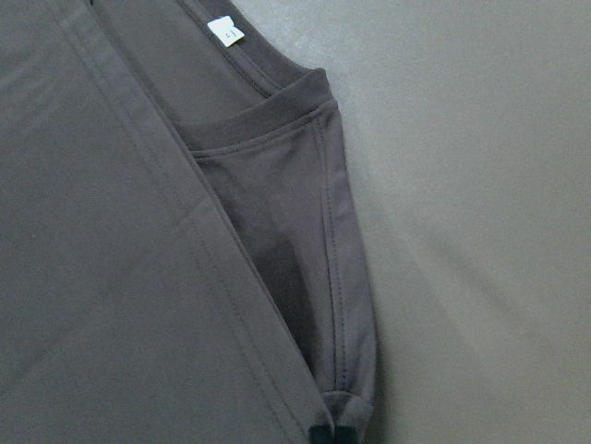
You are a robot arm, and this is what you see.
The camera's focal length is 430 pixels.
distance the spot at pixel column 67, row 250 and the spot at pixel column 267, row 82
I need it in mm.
137
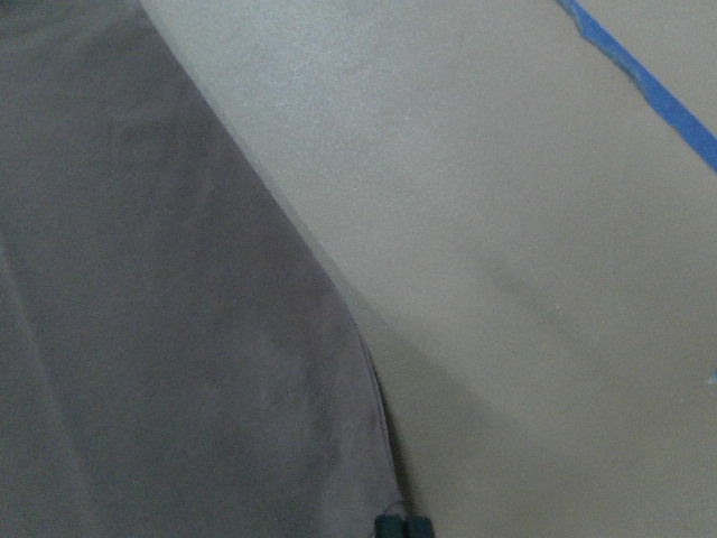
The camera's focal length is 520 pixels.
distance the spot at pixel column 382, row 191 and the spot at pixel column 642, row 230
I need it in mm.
106
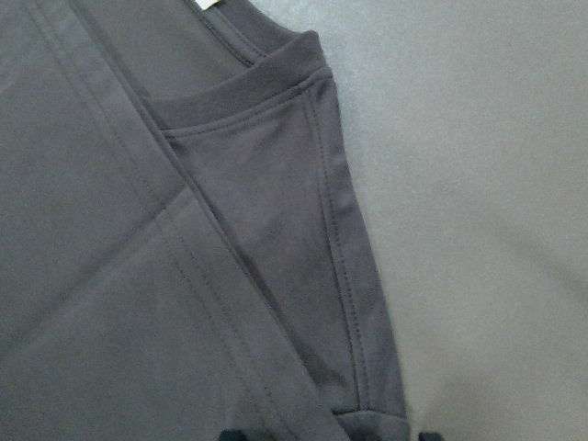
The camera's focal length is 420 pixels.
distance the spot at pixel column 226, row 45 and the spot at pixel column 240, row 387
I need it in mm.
147
